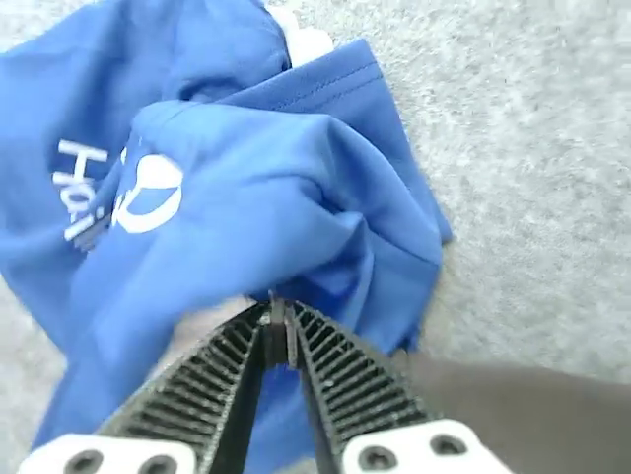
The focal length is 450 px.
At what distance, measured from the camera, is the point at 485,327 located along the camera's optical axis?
196 millimetres

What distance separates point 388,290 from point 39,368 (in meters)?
0.167

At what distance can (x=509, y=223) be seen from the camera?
0.659 ft

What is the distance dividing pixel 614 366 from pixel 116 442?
0.200 m

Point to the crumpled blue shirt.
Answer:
(246, 188)

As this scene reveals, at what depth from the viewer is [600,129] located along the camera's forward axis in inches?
7.99

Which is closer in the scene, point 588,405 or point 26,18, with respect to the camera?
point 588,405

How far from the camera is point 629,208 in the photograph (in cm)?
19.7

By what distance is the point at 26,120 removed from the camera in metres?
0.171

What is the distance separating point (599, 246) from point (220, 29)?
184mm

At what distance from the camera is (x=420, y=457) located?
7.1cm

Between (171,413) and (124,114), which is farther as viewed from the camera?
(124,114)

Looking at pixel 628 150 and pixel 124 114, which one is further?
pixel 628 150

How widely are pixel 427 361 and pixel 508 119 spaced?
0.380 ft

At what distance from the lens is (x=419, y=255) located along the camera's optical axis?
0.167 m

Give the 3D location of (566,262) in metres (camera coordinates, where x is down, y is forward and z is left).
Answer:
(0.013, 0.196, -0.114)

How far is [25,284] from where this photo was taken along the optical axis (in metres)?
0.176

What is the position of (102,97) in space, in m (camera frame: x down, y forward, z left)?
(-0.053, 0.175, 0.079)
